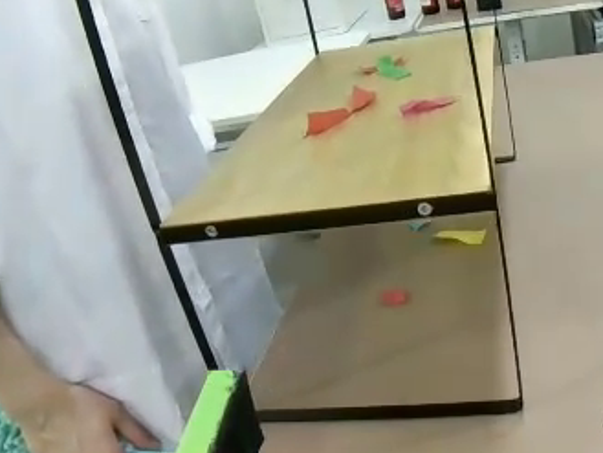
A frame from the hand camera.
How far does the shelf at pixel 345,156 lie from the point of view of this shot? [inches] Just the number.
16.8
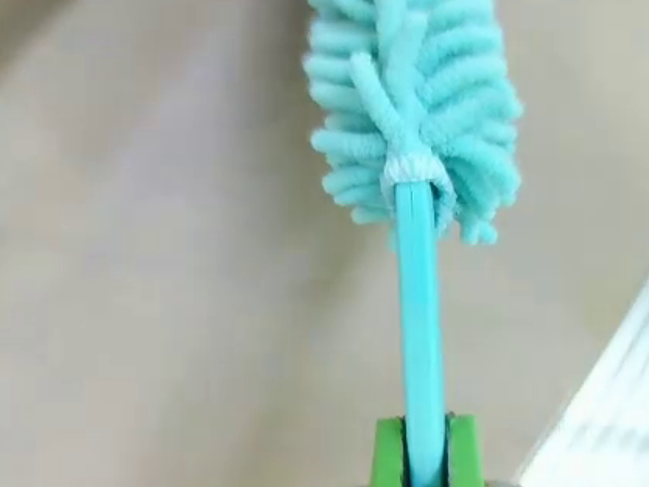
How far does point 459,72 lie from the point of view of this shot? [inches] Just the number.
5.5
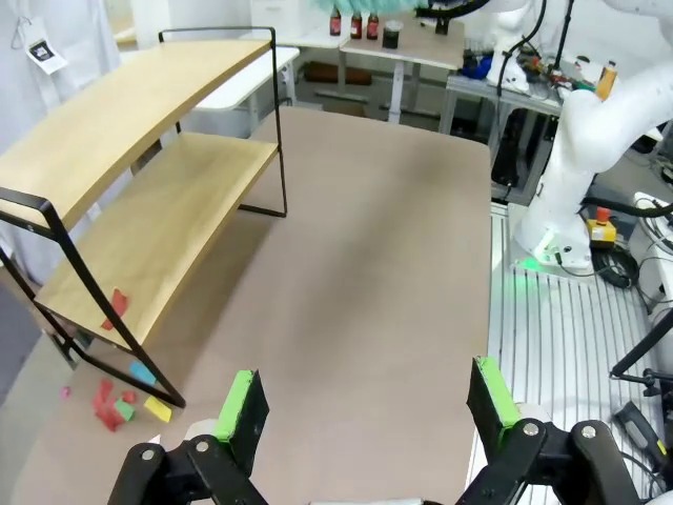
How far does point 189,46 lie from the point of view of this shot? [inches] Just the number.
18.5
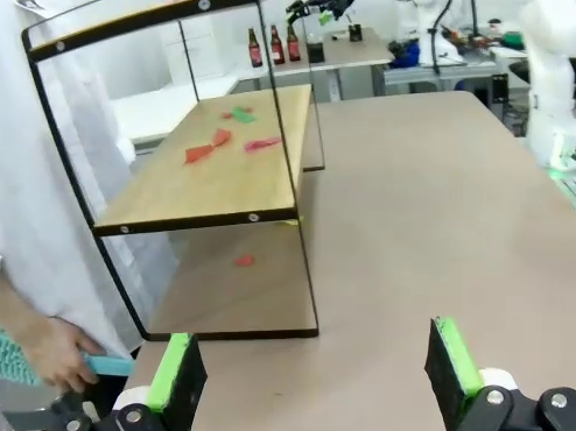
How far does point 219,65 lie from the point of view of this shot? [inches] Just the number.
80.9
